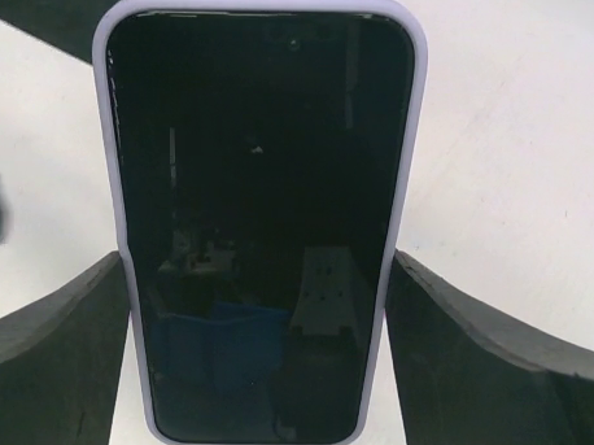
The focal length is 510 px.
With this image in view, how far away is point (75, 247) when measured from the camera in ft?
1.314

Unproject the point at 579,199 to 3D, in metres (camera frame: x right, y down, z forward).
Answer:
(0.228, -0.019, 0.423)

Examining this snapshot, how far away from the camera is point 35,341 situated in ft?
0.267

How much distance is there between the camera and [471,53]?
489mm

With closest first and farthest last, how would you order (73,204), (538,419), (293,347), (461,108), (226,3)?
(538,419) < (226,3) < (293,347) < (73,204) < (461,108)

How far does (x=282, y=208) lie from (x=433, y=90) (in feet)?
1.245

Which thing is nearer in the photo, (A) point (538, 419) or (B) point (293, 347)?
(A) point (538, 419)

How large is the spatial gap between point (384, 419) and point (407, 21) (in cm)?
29.8

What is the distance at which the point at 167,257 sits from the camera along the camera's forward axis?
0.139 m

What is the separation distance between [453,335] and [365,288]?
0.053 metres

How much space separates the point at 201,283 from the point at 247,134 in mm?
47

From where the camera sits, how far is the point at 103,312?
0.372 ft

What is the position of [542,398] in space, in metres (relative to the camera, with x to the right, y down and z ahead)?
(0.031, 0.022, 0.067)

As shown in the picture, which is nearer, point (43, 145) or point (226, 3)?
point (226, 3)

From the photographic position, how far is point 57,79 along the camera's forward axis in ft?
1.558

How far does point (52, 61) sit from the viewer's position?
48.5 centimetres

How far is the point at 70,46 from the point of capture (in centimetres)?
13.4

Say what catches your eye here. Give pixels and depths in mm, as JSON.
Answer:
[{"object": "lavender case", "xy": [257, 210], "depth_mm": 134}]
